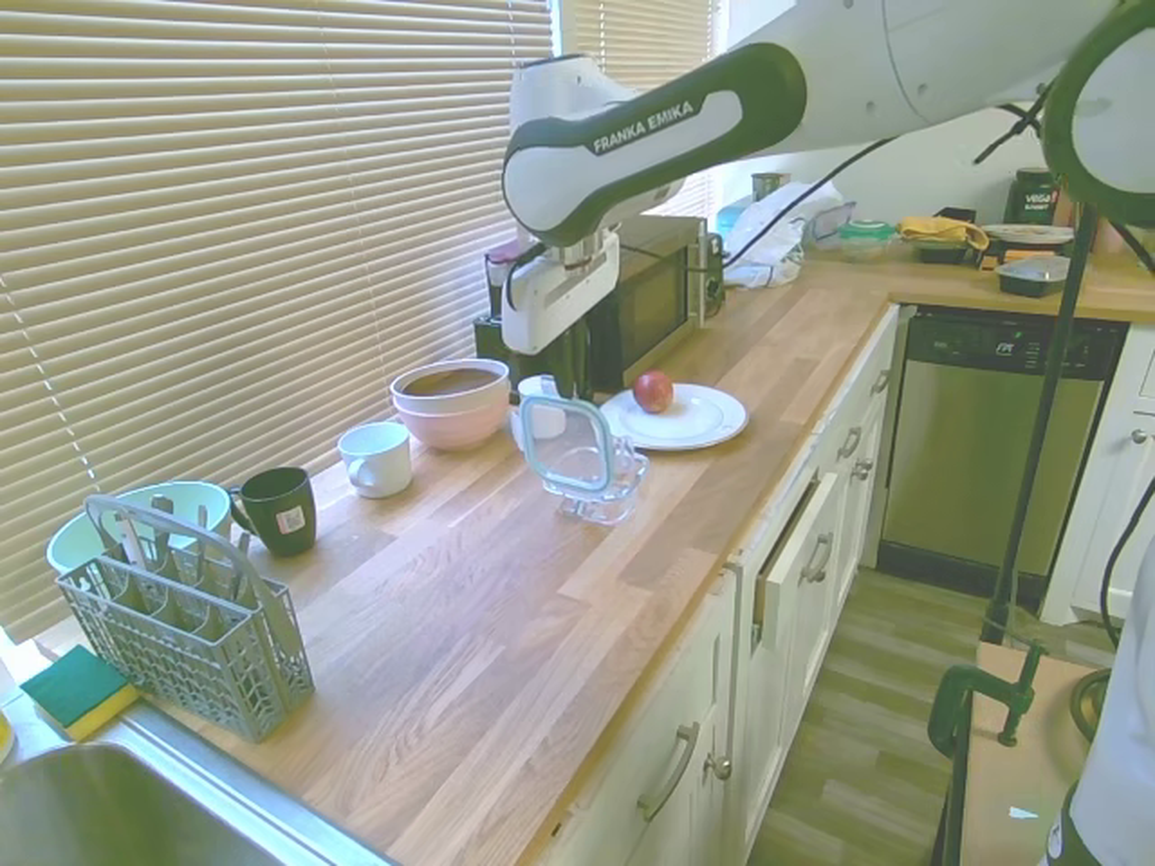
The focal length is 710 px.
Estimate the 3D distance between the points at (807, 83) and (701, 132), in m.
0.070
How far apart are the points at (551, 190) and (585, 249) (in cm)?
16.4
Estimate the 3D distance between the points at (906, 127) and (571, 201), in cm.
23.2
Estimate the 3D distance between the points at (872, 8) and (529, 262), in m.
0.359
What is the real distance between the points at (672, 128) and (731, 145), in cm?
4.3
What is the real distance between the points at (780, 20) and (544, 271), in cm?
31.2
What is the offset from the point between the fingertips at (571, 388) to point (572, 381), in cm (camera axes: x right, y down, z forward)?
0.2, -0.7, -2.3
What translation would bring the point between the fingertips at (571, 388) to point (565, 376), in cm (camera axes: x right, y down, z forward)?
-0.6, -1.3, -2.3
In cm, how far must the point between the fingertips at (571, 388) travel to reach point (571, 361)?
4.8
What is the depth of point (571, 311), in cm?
75.2
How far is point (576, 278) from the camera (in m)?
0.752
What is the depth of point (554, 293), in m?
0.719
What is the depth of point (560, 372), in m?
0.813
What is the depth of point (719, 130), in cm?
46.1
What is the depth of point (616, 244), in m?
0.800
